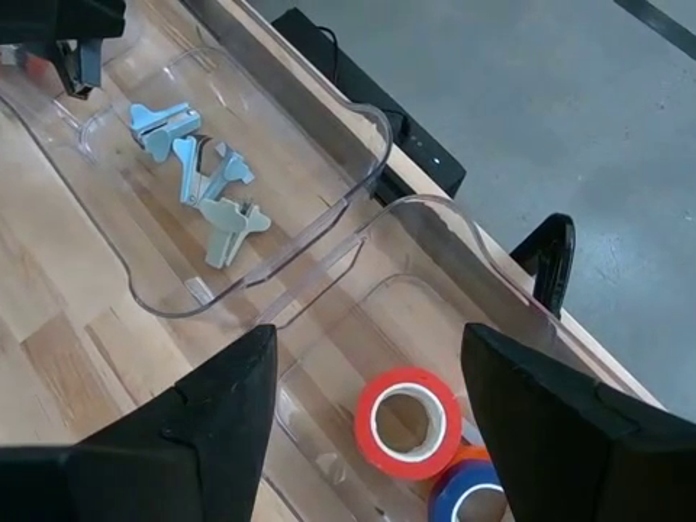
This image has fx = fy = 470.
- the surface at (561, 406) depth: 6.9 cm
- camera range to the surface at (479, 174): 130.6 cm
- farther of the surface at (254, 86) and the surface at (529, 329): The surface at (254, 86)
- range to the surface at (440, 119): 136.0 cm
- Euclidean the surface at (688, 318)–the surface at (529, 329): 113.6 cm
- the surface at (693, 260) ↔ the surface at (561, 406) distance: 143.5 cm
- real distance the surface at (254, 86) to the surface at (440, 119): 105.3 cm
